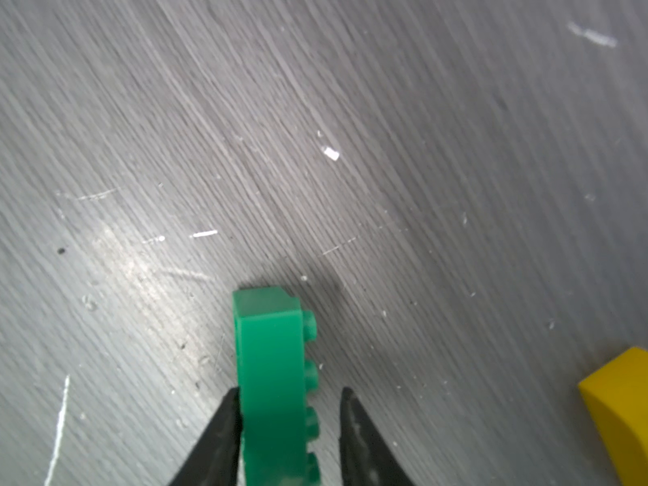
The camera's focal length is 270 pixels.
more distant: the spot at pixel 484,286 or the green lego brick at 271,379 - the spot at pixel 484,286
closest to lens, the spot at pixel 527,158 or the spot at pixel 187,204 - the spot at pixel 187,204
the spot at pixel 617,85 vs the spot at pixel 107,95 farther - the spot at pixel 617,85
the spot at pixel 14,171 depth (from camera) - 3 inches
